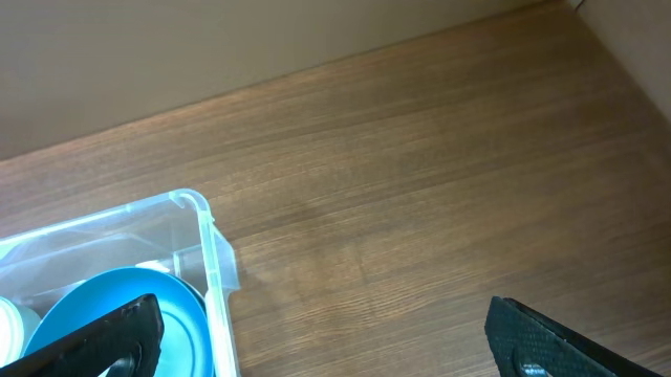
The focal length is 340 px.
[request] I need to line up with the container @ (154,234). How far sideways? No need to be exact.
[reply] My estimate is 20 centimeters left.
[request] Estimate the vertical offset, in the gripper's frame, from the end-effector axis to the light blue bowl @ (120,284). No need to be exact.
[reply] The gripper should go 18 centimeters down.
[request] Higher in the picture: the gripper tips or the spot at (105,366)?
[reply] The gripper tips are higher in the picture.
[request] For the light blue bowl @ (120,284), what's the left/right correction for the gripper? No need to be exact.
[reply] About 23 centimeters left.
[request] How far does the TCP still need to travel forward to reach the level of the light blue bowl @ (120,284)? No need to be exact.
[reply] 22 centimeters or so.
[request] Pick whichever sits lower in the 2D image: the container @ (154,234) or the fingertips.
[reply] In the 2D image, the fingertips appear lower than the container @ (154,234).
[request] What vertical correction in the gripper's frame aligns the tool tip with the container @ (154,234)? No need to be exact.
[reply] Go 13 centimeters down.
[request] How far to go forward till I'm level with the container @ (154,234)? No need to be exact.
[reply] The container @ (154,234): 24 centimeters.
